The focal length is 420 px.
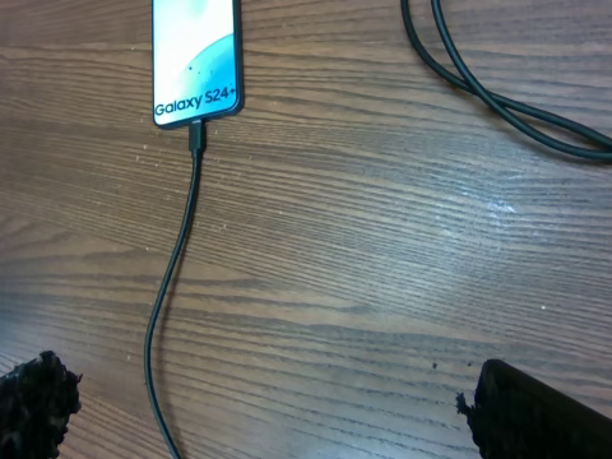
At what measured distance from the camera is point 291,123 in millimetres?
279

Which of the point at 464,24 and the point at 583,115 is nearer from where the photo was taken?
the point at 583,115

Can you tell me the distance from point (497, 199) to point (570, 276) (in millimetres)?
52

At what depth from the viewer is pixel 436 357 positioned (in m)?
0.236

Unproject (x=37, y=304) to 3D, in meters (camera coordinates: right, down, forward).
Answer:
(-0.232, 0.065, 0.341)

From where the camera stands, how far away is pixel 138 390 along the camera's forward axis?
298 mm

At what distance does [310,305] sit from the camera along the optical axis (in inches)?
10.33

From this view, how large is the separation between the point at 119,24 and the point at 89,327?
25.4 centimetres

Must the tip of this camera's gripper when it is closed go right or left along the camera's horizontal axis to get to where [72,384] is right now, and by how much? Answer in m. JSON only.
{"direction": "left", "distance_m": 0.047}

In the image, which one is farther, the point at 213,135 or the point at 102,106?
the point at 102,106

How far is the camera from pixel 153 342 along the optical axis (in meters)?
0.298

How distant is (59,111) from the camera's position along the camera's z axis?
0.353 meters

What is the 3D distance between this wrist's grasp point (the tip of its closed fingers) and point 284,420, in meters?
0.187

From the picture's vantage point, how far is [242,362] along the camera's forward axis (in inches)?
10.76

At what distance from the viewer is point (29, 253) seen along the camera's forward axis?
349mm

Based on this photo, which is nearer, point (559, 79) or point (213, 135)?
point (559, 79)

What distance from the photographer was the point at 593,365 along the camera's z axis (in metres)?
0.213

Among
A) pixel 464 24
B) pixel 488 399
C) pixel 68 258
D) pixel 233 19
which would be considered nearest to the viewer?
pixel 488 399

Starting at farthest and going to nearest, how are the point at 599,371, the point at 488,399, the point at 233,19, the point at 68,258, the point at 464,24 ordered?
the point at 68,258 > the point at 233,19 > the point at 464,24 > the point at 599,371 > the point at 488,399

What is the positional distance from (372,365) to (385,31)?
206 millimetres

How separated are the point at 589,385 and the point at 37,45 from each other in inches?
19.46

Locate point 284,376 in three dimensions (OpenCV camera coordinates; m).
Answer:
(-0.014, 0.094, 0.263)

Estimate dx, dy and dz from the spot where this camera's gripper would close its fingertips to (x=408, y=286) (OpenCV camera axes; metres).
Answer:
(0.066, -0.002, 0.150)

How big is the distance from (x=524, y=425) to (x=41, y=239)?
38.2 cm

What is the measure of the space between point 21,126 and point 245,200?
0.254 metres

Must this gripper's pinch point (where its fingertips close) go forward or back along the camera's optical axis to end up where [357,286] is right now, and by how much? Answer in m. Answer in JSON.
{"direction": "forward", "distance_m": 0.159}

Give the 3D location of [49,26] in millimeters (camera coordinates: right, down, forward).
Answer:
(-242, -192, 370)
